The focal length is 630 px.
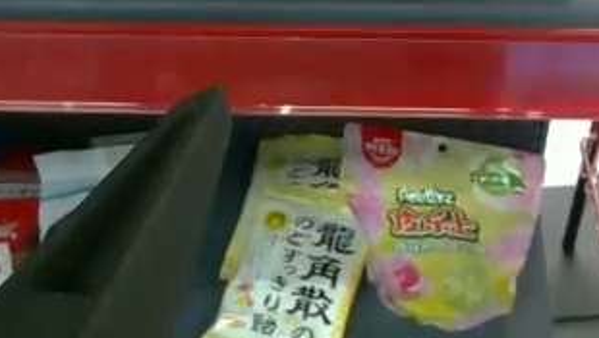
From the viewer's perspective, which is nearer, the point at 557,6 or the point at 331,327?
the point at 557,6

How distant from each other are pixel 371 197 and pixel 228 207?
0.241 meters

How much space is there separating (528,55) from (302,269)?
43.1 centimetres

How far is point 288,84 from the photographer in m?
0.280

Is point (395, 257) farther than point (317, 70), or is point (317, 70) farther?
point (395, 257)

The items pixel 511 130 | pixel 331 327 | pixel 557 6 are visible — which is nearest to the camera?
pixel 557 6

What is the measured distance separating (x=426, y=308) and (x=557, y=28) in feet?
1.288

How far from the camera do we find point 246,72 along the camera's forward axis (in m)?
0.282

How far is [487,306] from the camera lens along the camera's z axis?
1.915 ft

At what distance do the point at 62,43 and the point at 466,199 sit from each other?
1.070 ft

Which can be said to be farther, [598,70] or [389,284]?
[389,284]

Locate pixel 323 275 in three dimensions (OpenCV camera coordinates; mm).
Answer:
(26, 105, 641)

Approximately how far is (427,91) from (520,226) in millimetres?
272

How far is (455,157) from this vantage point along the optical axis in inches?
19.82

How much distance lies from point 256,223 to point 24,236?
0.234 meters

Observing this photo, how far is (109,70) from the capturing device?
0.295 metres

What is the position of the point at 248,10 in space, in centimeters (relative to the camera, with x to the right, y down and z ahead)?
(-2.1, -6.8, 27.5)

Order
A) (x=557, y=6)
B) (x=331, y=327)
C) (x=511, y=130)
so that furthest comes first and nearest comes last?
1. (x=331, y=327)
2. (x=511, y=130)
3. (x=557, y=6)

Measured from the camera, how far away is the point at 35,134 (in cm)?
84.7

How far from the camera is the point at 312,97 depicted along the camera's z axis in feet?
0.920

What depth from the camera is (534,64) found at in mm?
254

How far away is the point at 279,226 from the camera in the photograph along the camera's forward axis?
2.230 feet

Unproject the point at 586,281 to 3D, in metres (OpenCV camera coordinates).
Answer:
(0.536, 0.214, 1.123)
